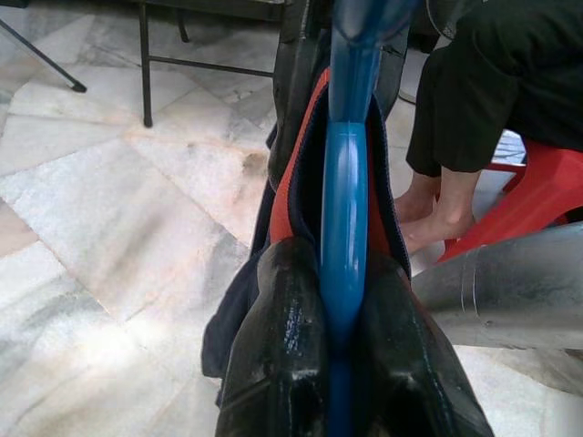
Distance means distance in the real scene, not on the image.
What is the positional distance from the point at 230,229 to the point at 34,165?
56.1cm

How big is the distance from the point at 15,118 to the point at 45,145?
5.55 inches

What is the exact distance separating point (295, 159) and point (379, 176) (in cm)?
2.1

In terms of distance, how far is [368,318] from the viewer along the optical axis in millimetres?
67

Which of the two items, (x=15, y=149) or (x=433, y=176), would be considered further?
(x=15, y=149)

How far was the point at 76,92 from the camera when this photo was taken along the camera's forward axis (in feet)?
3.726

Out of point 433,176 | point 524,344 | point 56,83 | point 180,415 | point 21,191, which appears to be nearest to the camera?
point 524,344

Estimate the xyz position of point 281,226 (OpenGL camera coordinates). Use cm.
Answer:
(-0.4, -0.2, -9.2)

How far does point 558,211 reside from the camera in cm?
63.6

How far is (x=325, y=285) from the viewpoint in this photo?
0.070 meters

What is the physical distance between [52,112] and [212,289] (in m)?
0.744

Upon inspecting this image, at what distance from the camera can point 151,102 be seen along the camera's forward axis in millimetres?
1155

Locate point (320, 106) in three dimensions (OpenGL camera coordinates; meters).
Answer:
(0.006, 0.026, -0.088)

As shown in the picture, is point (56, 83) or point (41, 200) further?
point (56, 83)

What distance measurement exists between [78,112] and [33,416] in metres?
0.813

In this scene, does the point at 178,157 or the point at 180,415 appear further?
the point at 178,157

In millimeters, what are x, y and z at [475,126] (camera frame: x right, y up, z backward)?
(301, 155, -624)

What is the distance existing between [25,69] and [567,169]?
1471 millimetres

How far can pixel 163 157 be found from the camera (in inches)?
41.32

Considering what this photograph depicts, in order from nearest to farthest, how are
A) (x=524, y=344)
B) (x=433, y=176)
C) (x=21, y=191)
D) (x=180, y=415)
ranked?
1. (x=524, y=344)
2. (x=180, y=415)
3. (x=433, y=176)
4. (x=21, y=191)

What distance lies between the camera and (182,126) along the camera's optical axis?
3.678 feet

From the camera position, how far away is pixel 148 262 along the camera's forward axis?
2.892 feet

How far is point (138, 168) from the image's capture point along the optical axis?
1019mm
